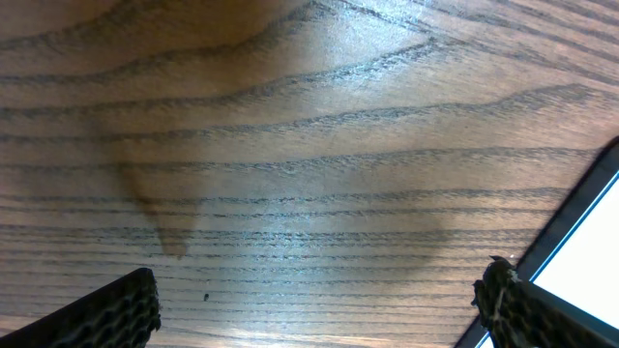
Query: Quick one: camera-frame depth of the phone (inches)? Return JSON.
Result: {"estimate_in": 4.9}
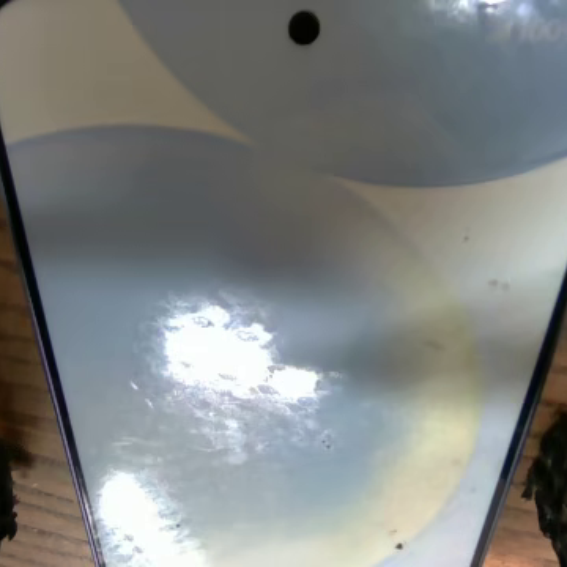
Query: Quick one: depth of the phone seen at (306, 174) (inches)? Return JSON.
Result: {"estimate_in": 2.6}
